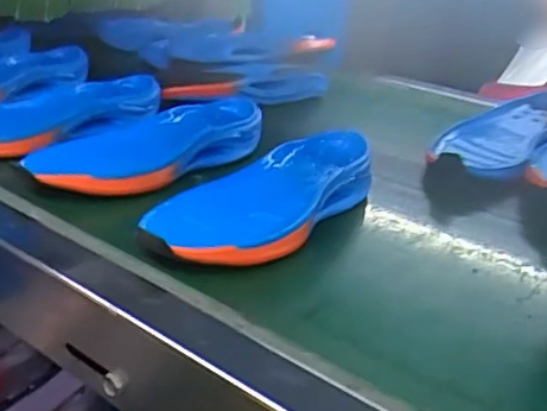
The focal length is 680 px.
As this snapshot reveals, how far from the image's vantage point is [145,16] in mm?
1078

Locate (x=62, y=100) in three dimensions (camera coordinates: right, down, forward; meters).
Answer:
(-0.224, -0.111, 0.711)

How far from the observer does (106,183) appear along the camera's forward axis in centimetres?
54.7

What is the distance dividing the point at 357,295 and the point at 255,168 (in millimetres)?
161

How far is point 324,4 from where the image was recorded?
4.006ft

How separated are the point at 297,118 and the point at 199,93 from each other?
0.143 meters

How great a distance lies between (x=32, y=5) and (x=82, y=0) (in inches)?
5.54

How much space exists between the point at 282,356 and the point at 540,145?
43.0cm

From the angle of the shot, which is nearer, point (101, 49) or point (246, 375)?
point (246, 375)

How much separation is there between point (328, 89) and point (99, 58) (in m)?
0.362

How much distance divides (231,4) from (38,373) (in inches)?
27.87

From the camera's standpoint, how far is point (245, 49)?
0.874m

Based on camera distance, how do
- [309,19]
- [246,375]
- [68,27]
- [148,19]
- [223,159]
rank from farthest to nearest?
[309,19]
[148,19]
[68,27]
[223,159]
[246,375]

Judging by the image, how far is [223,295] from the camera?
44.6cm

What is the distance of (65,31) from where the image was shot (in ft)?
3.305

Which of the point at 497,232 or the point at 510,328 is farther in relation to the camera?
the point at 497,232

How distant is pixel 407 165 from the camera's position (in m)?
0.698

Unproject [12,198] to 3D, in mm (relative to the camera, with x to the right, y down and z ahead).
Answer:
(-214, -5, 549)

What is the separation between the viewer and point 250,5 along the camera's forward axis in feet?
3.997

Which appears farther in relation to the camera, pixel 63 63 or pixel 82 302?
pixel 63 63

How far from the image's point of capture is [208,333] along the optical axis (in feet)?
1.316

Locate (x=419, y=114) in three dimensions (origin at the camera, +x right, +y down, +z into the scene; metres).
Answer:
(0.188, -0.117, 0.875)

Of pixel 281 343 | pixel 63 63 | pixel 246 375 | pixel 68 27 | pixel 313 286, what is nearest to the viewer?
pixel 246 375
